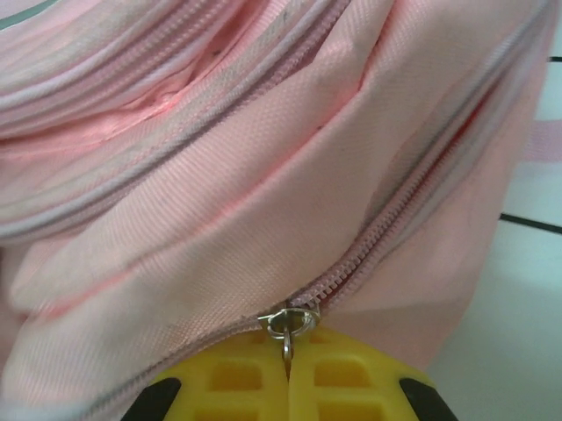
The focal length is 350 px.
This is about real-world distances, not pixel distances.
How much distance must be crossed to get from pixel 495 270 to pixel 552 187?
4.9 cm

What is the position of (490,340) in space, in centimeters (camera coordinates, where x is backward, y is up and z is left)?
(-13.9, -5.1, -8.5)

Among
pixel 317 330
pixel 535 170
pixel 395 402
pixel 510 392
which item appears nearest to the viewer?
pixel 395 402

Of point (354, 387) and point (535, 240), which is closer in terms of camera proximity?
point (354, 387)

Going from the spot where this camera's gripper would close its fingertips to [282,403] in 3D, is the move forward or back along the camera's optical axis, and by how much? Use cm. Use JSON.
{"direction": "back", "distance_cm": 3.6}

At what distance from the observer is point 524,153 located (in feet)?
0.554

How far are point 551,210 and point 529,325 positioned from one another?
0.053 metres

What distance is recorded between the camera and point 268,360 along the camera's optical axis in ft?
0.229

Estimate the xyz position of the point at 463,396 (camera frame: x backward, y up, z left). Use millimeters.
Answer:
(-133, -70, -71)

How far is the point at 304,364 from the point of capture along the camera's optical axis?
0.223ft

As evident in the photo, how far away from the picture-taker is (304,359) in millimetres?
70

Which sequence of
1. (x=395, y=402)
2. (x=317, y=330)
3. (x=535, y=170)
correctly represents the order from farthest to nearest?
(x=535, y=170) → (x=317, y=330) → (x=395, y=402)

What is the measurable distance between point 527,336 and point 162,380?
141 mm

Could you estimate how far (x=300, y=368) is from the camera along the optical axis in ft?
0.217

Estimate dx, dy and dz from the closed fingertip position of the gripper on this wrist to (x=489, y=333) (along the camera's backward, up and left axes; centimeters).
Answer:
(-4.7, -1.5, -8.3)

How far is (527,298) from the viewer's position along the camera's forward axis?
0.466ft

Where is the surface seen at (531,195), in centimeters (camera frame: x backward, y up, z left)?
(-15.9, 0.9, -11.6)

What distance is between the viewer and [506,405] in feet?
0.420

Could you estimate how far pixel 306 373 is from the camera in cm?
6.5

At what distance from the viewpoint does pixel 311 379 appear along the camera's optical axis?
6.4cm

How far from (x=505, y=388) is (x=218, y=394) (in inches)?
4.91

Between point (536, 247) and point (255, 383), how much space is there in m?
0.142

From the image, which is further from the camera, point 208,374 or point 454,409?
point 454,409

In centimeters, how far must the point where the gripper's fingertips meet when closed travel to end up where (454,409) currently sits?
8.5

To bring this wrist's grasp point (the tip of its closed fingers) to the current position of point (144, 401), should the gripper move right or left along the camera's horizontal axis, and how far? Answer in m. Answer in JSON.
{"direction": "left", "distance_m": 0.025}

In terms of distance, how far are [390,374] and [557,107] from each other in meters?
0.182
